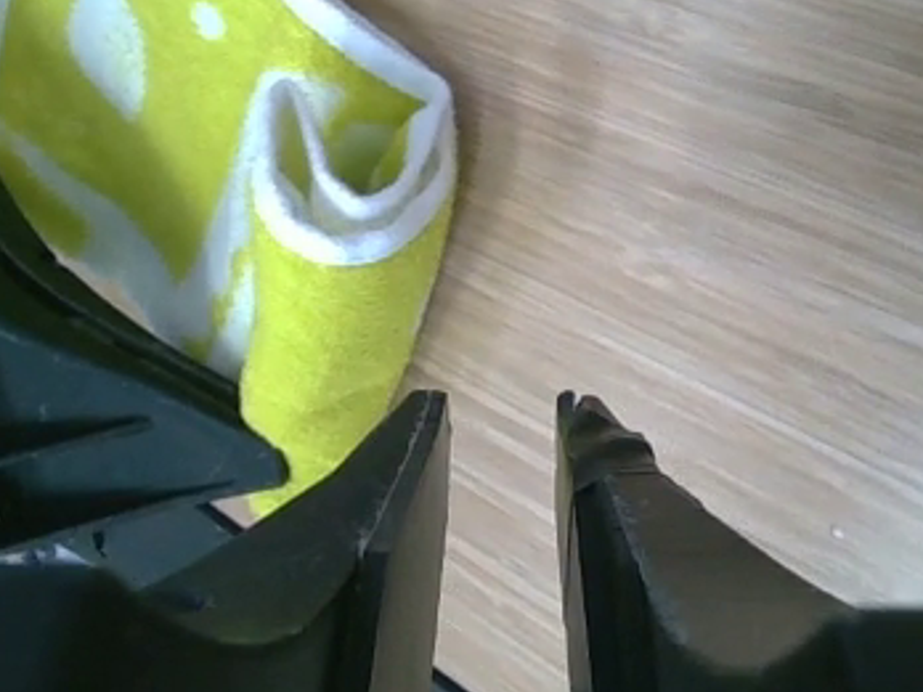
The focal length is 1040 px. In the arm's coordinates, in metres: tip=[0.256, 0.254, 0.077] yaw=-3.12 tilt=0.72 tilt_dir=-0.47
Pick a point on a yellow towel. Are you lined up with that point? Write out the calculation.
Yellow towel: at (200, 125)
Going straight down, the gripper lands at: (715, 236)
Gap right in the image ≈ -0.135 m
Gap up in the image ≈ -0.010 m (as if seen from straight overhead; perspective puts the point's pixel above the landing spot)
Image right, in the arm's axes = (cos(yaw), sin(yaw)) = (cos(-3.12), sin(-3.12)) = (-1.000, -0.022)
Image up, in the arm's axes = (-sin(yaw), cos(yaw)) = (0.022, -1.000)
Move = gap right × image right + gap up × image up = -0.135 × (-1.000, -0.022) + (-0.010) × (0.022, -1.000) = (0.135, 0.013) m
Target = tip + move = (0.256, 0.254) + (0.135, 0.013) = (0.391, 0.267) m
Length of the move = √(0.135² + 0.013²) = 0.136 m
Lined up (within 0.02 m)? 0.136 ≥ 0.02, so no
